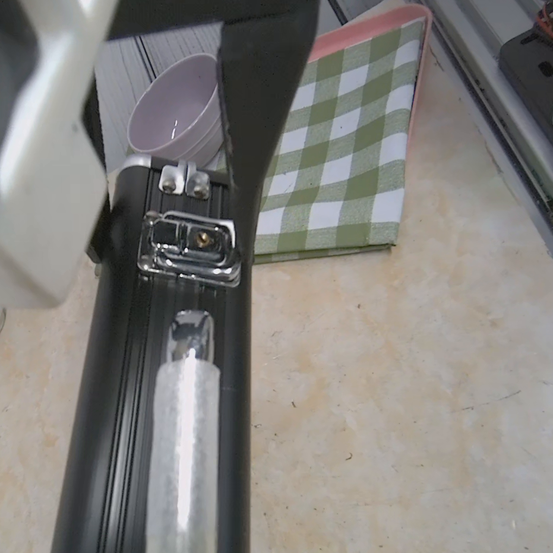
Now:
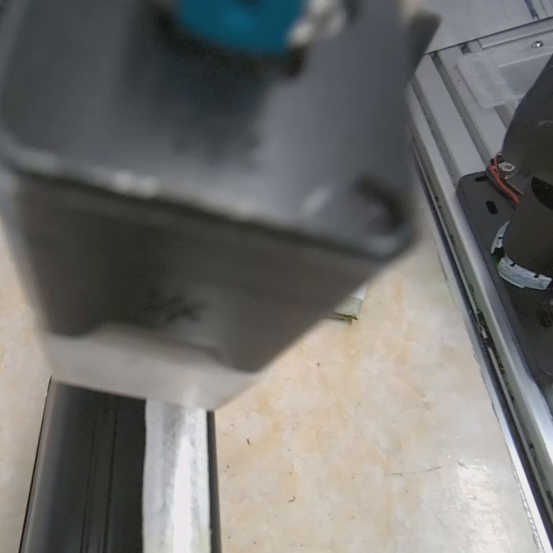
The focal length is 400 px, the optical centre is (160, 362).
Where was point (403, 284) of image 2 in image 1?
[446, 192]
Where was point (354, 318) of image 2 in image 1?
[392, 245]
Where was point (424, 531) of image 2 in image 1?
[510, 468]
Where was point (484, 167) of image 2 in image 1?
[531, 23]
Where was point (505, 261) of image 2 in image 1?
out of view
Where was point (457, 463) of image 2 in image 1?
[541, 383]
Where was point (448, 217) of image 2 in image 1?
[494, 98]
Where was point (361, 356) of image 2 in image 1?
[407, 285]
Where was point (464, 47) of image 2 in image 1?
out of view
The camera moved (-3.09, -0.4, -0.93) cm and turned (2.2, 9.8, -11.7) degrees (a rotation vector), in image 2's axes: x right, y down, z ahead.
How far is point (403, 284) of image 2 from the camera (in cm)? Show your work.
Same point in image 1: (446, 192)
Lens distortion: small, but non-square pixels can throw off triangulation
Estimated depth ≈ 34.4 cm
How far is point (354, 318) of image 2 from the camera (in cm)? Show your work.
Same point in image 1: (392, 245)
Lens distortion: small, but non-square pixels can throw off triangulation
Estimated depth ≈ 34.2 cm
